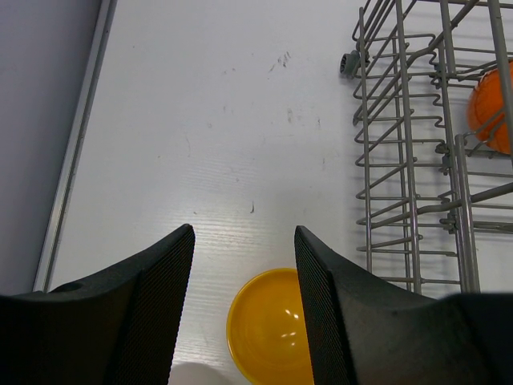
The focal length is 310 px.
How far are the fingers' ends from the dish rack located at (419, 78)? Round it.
40 cm
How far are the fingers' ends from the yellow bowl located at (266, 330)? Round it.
22 cm
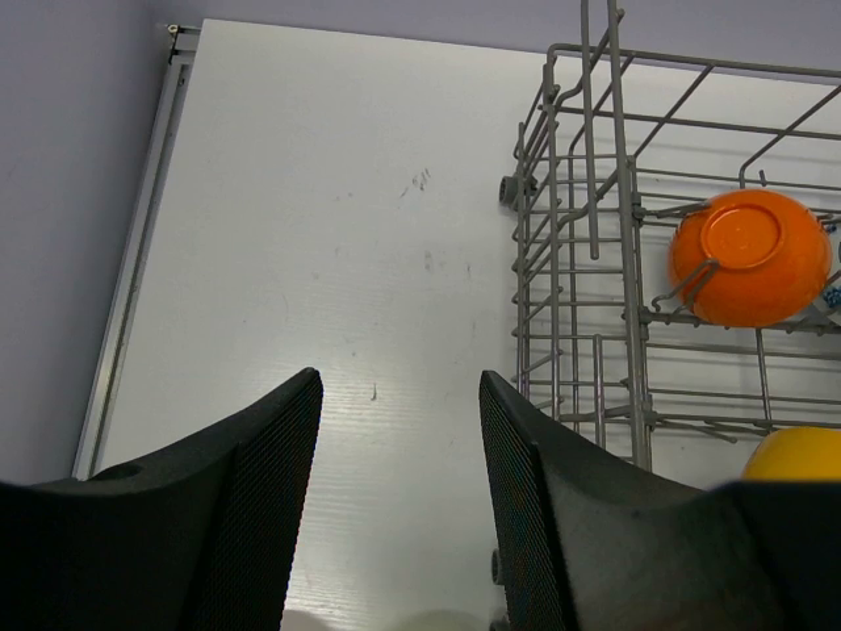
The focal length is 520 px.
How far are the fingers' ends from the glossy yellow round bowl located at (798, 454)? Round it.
26 cm
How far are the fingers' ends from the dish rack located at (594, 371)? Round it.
34 cm
